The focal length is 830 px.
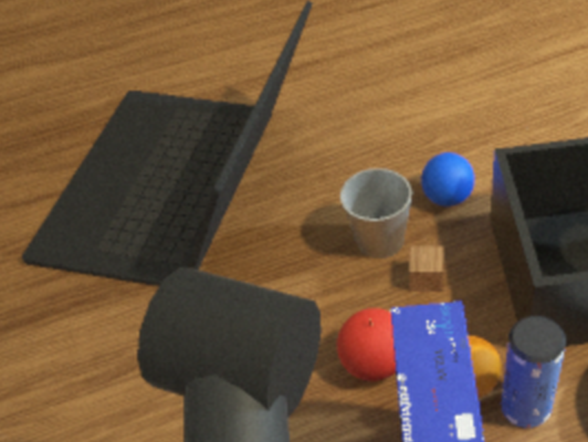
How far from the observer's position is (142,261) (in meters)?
1.039

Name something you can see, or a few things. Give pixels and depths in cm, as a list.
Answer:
- laptop (158,182): 112.6 cm
- cup (376,202): 101.8 cm

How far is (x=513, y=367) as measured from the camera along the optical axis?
0.759m

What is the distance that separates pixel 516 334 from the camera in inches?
29.52

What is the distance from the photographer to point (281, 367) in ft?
1.768

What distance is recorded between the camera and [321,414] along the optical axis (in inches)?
34.47

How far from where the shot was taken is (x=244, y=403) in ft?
1.734
